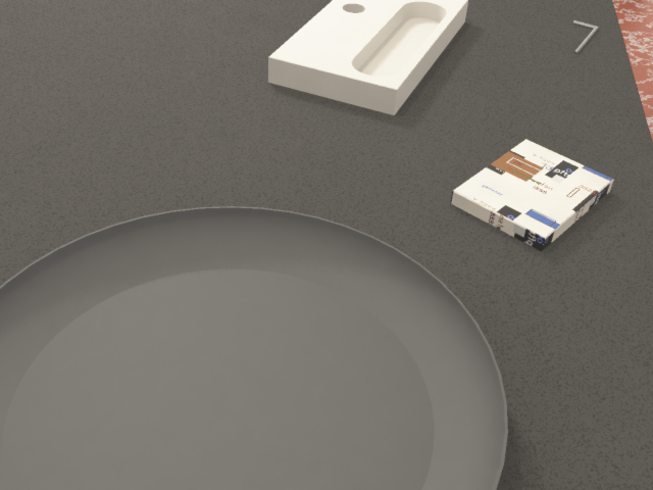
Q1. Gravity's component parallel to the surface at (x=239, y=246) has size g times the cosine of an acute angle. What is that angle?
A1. 65 deg

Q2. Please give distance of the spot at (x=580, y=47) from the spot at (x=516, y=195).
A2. 275mm

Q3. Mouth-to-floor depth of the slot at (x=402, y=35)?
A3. 16mm

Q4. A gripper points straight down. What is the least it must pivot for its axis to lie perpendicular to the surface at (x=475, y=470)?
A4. 32 deg

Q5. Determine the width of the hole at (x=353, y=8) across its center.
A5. 22mm

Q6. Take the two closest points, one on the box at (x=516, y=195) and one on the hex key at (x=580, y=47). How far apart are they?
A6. 189mm

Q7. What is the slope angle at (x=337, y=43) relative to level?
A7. 0 deg

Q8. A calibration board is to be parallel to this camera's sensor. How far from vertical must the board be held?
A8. 40 deg

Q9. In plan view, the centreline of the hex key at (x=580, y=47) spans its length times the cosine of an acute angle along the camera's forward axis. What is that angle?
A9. 29 deg

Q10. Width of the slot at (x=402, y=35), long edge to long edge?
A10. 42mm

